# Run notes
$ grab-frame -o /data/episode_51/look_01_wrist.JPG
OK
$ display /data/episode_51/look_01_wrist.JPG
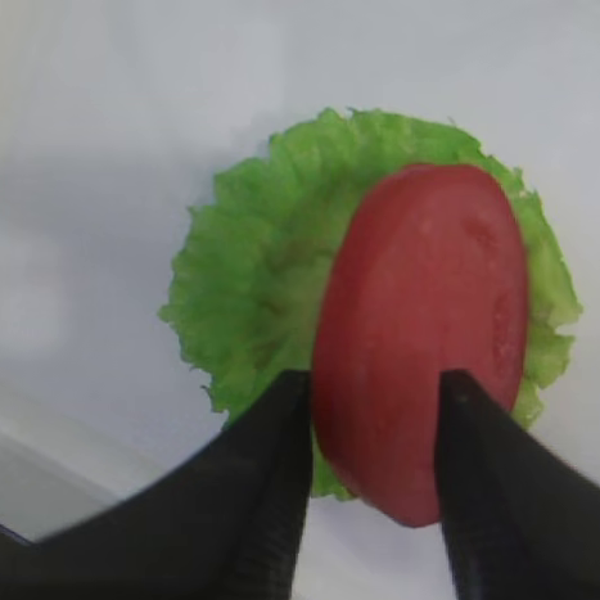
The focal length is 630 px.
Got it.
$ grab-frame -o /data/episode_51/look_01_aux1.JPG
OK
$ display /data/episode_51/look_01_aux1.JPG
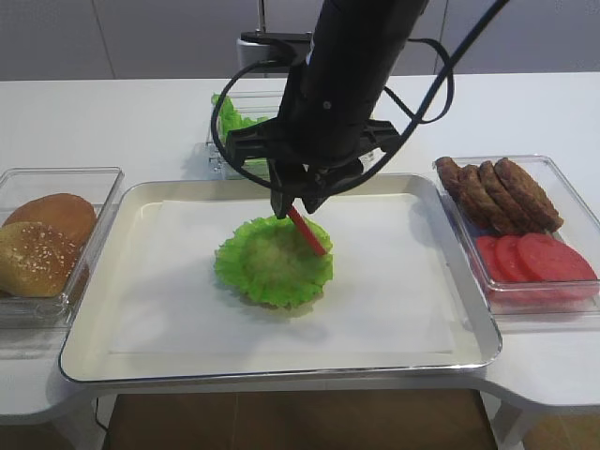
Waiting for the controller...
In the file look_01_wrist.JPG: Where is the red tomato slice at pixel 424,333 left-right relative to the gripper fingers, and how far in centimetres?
0.9 cm right, roughly.
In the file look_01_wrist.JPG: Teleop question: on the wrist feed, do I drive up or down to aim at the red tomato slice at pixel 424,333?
Up, in its own frame.
